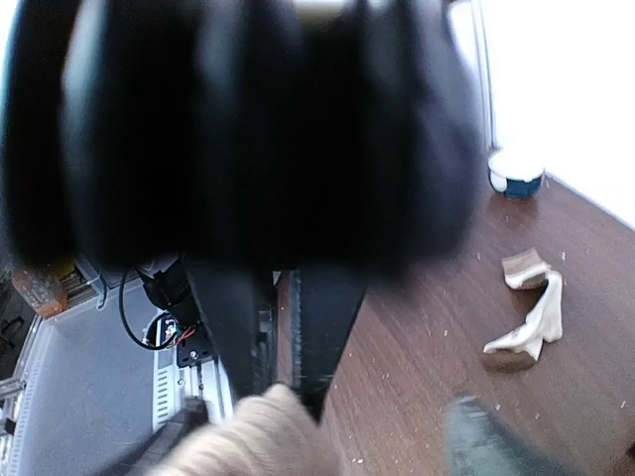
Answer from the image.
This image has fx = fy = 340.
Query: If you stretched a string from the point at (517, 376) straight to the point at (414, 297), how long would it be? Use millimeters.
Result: 186
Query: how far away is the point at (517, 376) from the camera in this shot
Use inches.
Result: 12.7
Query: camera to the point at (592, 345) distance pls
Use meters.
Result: 0.311
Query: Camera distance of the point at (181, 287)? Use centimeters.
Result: 46.0
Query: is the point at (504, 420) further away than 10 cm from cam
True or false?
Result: True
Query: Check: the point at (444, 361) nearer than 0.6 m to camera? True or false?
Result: True
